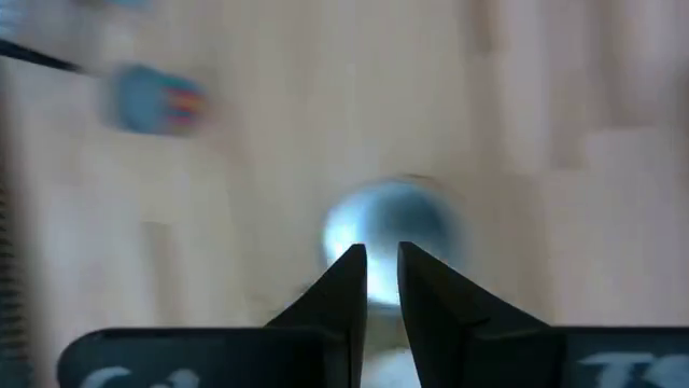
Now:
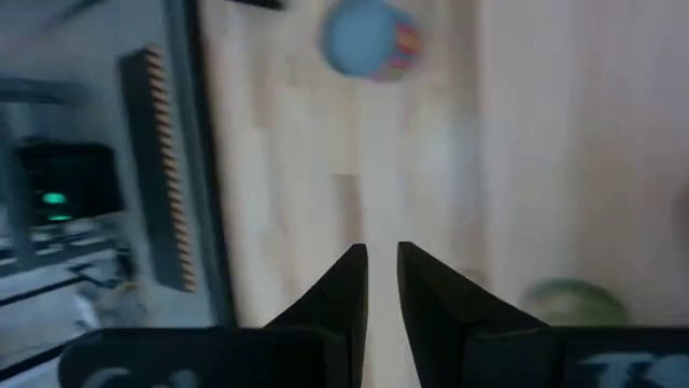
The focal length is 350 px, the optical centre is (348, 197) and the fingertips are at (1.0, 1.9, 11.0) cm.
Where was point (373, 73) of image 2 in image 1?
[155, 129]
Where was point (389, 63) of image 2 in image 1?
[169, 118]
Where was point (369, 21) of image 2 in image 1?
[151, 85]
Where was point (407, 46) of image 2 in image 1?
[185, 106]
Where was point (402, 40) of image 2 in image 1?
[177, 101]
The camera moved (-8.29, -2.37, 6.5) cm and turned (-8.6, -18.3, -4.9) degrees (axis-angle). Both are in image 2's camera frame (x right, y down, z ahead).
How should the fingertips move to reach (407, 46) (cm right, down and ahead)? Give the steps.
Match in image 1: (185, 106)
Lens distortion: small
Corrected for the turn = (185, 106) rotated by (8.6, 18.3, 4.9) degrees = (312, 49)
Parallax in x = 312 − 407 = -95 px
Pixels from centre = 312 − 348 = -36 px
Depth = (focal length × move right − pixels from centre × move ahead) ÷ parallax = (350 × (-8.29) − (-36) × 6.5) ÷ (-95) = (-2901.5 − (-234)) ÷ (-95) = -2667.5 ÷ (-95) = 28.1 cm
Right of the camera = (x − centre x) × depth ÷ focal length = (407 − 348) × 28.1 ÷ 350 = 4.7 cm
Down from the camera = (y − centre y) × depth ÷ focal length = (46 − 197) × 28.1 ÷ 350 = -12.1 cm
From the fingertips = (right, down, depth) − fingertips = (4.7, -12.1, 28.1) − (1.0, 1.9, 11.0) = (3.7, -14.0, 17.1) cm
Would closing now pinch that exact spot? no
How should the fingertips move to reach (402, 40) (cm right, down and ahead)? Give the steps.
Match in image 1: (177, 101)
Lens distortion: small
Corrected for the turn = (177, 101) rotated by (8.6, 18.3, 4.9) degrees = (305, 44)
Parallax in x = 305 − 402 = -97 px
Pixels from centre = 305 − 348 = -43 px
Depth = (focal length × move right − pixels from centre × move ahead) ÷ parallax = (350 × (-8.29) − (-43) × 6.5) ÷ (-97) = (-2901.5 − (-279.5)) ÷ (-97) = -2622 ÷ (-97) = 27.0 cm
Right of the camera = (x − centre x) × depth ÷ focal length = (402 − 348) × 27.0 ÷ 350 = 4.2 cm
Down from the camera = (y − centre y) × depth ÷ focal length = (40 − 197) × 27.0 ÷ 350 = -12.1 cm
From the fingertips = (right, down, depth) − fingertips = (4.2, -12.1, 27.0) − (1.0, 1.9, 11.0) = (3.2, -14.0, 16.0) cm
Would closing now pinch that exact spot? no
